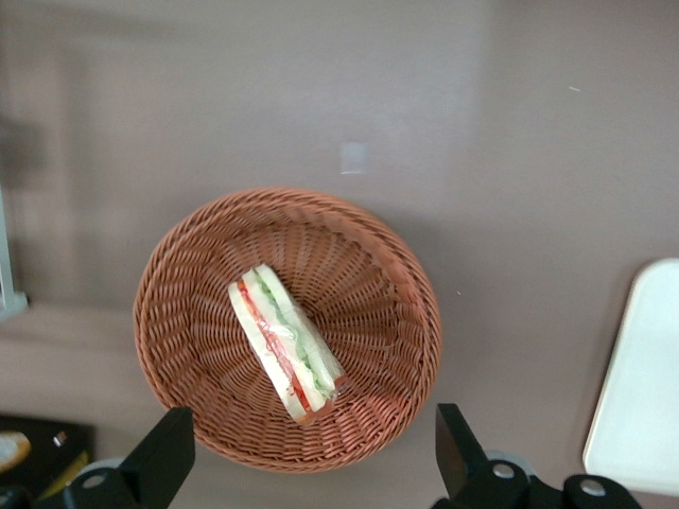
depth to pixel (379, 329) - 17 inches
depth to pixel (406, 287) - 15 inches
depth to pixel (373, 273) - 17 inches
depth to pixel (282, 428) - 18 inches
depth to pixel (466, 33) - 15 inches
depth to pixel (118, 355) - 19 inches
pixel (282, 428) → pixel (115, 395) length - 8 inches
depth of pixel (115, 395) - 19 inches
